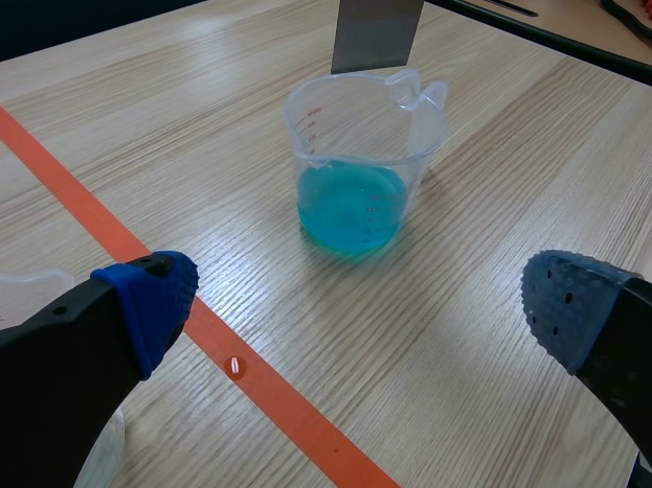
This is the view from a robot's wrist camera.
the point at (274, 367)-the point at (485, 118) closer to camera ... The point at (274, 367).
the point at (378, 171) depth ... 0.221 m.
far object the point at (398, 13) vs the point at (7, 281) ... The point at (7, 281).
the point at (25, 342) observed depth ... 0.066 m.
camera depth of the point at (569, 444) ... 0.208 m.
